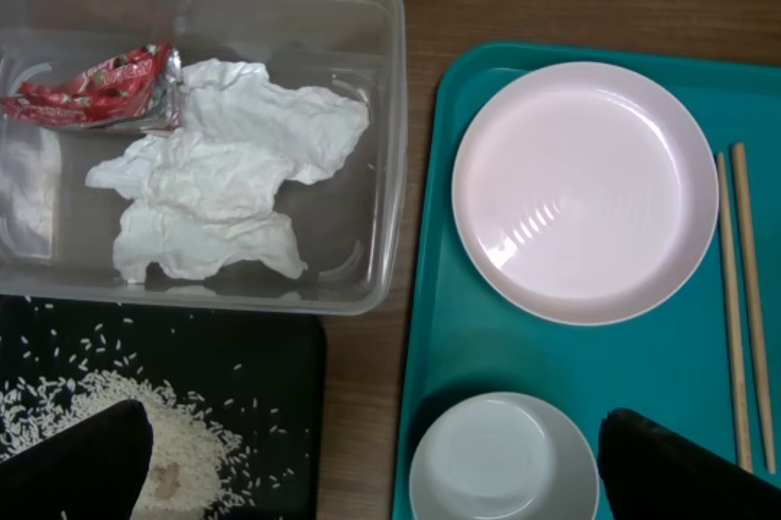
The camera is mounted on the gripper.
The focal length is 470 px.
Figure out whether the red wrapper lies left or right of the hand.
Left
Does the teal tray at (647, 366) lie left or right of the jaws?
Right
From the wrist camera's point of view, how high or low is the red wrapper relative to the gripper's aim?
32 mm up
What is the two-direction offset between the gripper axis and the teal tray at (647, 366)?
200 mm right and 150 mm down
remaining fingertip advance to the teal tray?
Around 206 mm
